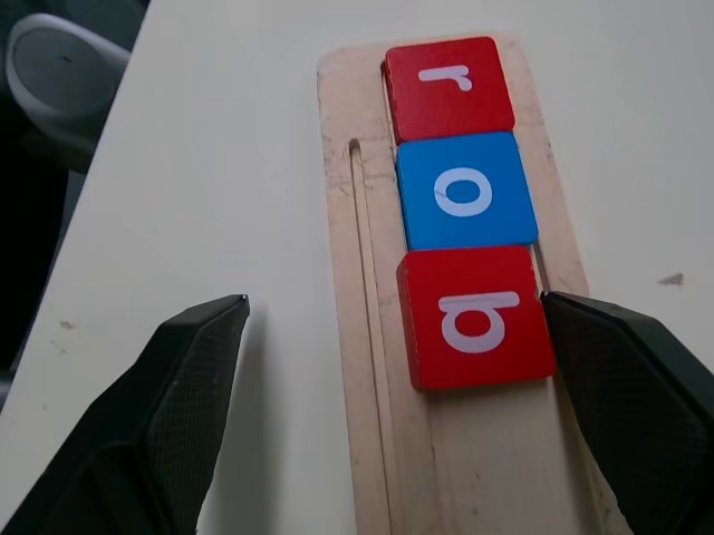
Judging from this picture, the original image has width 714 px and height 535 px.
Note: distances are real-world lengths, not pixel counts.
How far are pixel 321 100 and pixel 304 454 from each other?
0.10m

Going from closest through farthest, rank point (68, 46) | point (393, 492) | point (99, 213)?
point (393, 492) < point (99, 213) < point (68, 46)

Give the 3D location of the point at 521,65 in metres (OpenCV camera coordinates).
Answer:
(0.053, -0.062, 0.134)

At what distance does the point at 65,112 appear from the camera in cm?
30.2

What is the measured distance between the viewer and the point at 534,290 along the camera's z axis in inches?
3.93

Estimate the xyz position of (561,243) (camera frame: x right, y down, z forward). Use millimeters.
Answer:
(56, -6, 116)

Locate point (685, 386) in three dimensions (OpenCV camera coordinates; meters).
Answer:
(0.047, 0.017, 0.061)

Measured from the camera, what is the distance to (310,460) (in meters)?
0.11

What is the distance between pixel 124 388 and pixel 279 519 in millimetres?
64

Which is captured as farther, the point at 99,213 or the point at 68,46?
the point at 68,46

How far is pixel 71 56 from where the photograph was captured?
0.30m

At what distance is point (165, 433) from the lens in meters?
0.06

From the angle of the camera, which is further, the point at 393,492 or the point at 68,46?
the point at 68,46

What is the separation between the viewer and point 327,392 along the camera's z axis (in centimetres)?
11.4

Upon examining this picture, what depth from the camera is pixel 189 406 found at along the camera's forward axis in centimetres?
6.9

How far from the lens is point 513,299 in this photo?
0.324ft

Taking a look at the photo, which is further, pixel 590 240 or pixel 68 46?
pixel 68 46

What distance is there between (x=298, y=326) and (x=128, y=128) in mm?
91

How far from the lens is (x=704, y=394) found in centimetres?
6.0

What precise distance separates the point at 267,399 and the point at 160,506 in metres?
0.06

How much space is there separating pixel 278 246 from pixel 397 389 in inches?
2.14

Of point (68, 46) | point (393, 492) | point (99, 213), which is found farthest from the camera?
point (68, 46)
